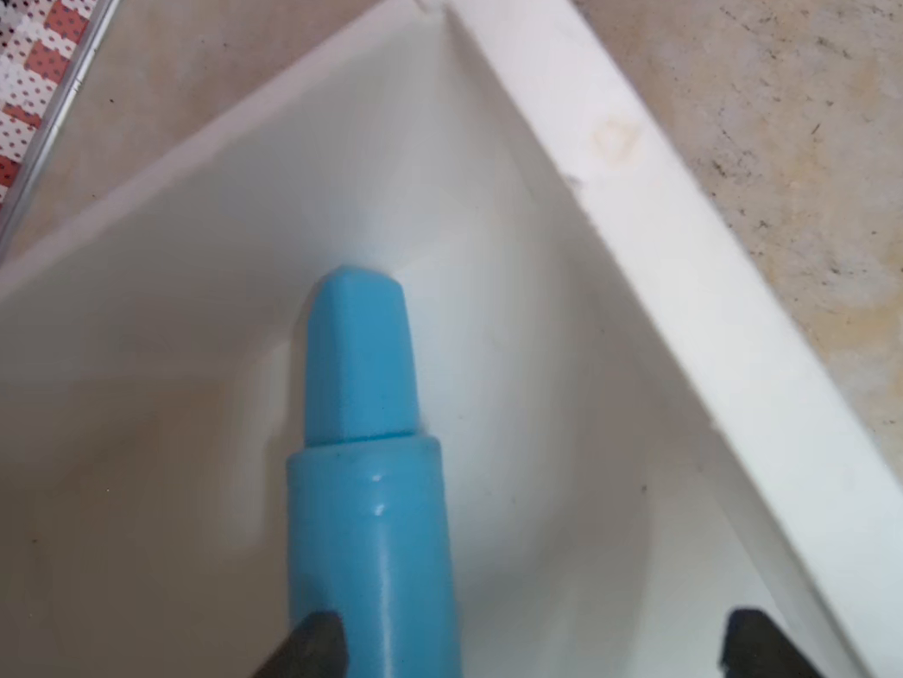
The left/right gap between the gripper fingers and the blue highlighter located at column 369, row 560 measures 30 mm to the left.
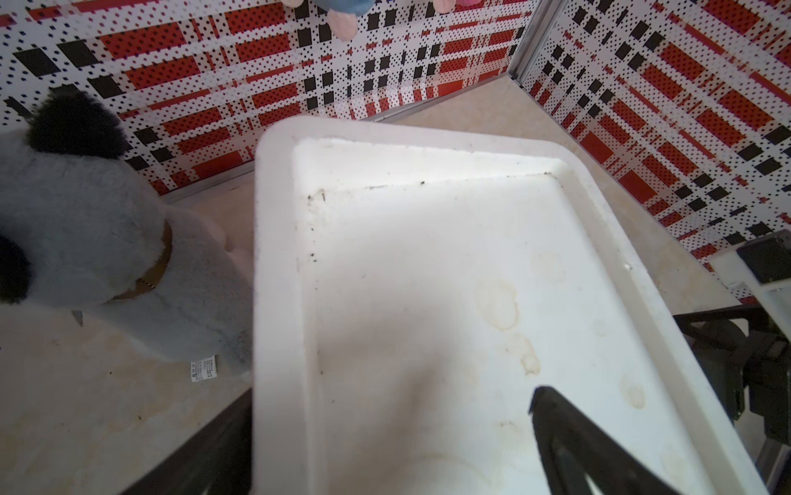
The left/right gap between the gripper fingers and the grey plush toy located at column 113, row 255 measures 202 mm to the left.
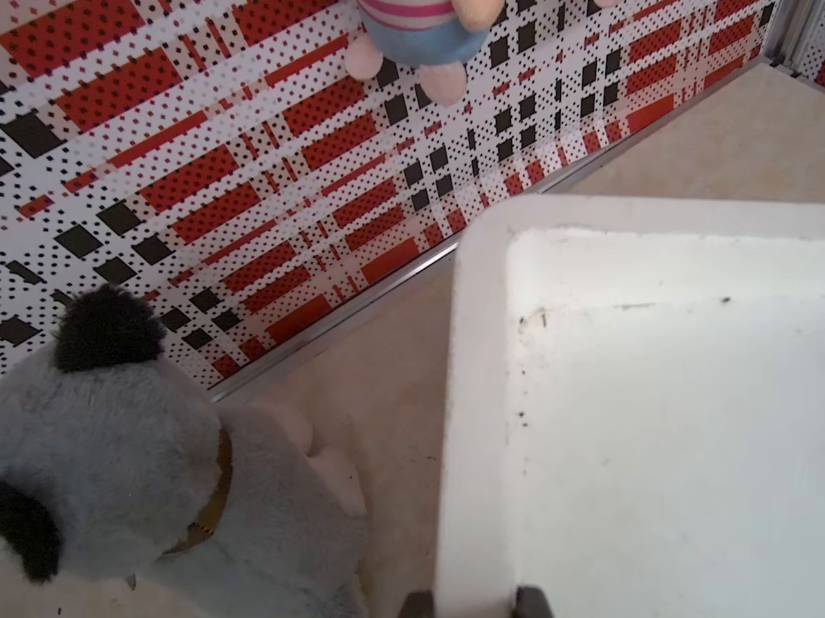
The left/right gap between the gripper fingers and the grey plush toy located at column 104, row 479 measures 166 mm to the left.
